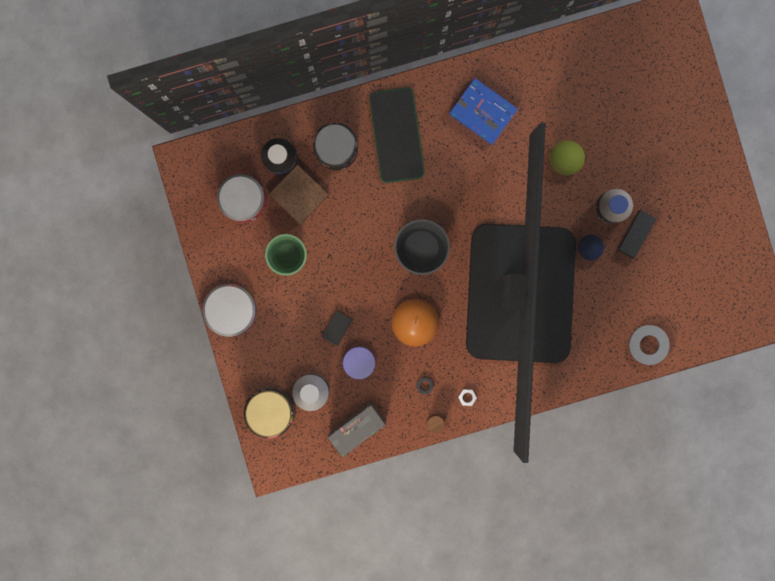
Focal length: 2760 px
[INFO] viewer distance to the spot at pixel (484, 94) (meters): 4.44
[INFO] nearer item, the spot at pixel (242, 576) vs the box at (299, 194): box at (299, 194)
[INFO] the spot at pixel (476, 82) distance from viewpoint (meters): 4.44
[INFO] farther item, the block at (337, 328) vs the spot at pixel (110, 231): spot at pixel (110, 231)
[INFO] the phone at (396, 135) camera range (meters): 4.46
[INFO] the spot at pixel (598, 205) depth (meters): 4.40
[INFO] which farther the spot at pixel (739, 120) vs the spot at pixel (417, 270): spot at pixel (739, 120)
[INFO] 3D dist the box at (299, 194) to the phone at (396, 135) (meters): 0.19
